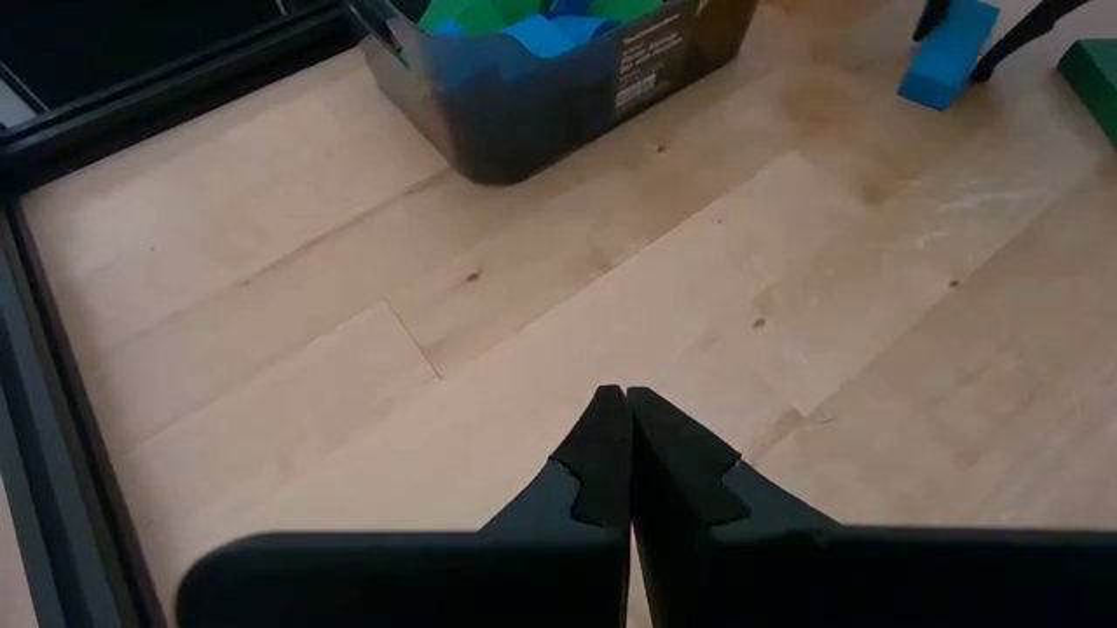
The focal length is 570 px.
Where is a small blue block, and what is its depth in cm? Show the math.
Position in the image: (936, 79)
Edge pixels: (927, 40), (974, 63)
Size in the image = √((974 − 927)² + (63 − 40)²) = 52 px
Physical size ≈ 2.6 cm
Depth = focal length × physical size / size in the image = 570 × 2.6 / 52 = 28.5 cm
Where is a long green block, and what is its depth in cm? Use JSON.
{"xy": [1088, 67], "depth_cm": 28.0}
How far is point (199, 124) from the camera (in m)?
0.293
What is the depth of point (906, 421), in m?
0.204
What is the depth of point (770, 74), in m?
0.299
